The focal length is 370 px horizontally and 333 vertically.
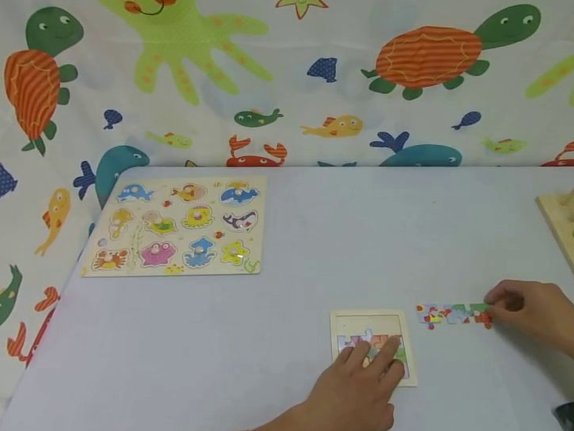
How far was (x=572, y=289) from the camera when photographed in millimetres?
548

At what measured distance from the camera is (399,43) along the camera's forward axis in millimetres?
494

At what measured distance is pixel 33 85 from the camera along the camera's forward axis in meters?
0.53

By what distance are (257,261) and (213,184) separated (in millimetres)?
208

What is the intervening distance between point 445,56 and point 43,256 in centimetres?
66.4

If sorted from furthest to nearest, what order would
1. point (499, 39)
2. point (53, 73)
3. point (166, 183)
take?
point (166, 183), point (53, 73), point (499, 39)

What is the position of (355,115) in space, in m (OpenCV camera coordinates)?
(0.117, -0.189, 0.616)

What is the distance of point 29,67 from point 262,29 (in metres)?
0.33

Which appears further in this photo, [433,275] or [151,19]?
[433,275]

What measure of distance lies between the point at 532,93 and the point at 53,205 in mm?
760

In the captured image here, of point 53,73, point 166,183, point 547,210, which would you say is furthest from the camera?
point 166,183

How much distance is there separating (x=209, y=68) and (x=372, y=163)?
36.5cm

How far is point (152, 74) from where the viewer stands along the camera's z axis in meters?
0.58

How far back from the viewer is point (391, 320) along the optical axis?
549 millimetres

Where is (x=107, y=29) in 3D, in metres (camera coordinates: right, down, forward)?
(-0.251, -0.289, 0.512)

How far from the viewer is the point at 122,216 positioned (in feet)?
2.28

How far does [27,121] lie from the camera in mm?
499

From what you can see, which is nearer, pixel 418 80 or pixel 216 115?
pixel 418 80

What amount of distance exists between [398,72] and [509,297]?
0.39m

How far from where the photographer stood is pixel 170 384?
525 mm

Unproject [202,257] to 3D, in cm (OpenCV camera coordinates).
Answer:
(-13.9, 7.7, 63.0)

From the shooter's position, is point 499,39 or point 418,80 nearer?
point 499,39

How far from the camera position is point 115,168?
0.75 m
